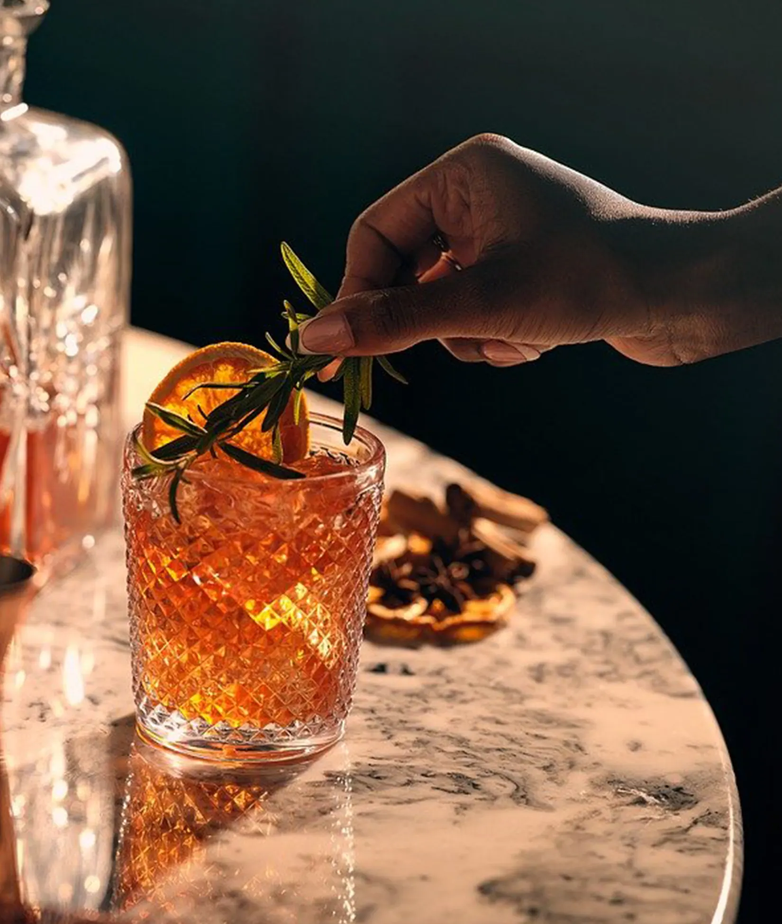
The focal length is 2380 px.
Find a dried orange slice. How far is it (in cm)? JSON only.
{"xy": [210, 398], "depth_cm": 78.5}
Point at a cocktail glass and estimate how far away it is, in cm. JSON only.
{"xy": [250, 598], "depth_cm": 77.0}
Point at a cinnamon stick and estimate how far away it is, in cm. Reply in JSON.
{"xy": [501, 505], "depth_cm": 104.6}
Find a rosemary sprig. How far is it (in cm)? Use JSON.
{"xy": [260, 401], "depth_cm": 75.2}
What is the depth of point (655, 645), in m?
0.913
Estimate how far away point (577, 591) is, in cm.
97.0
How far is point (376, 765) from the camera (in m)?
0.806
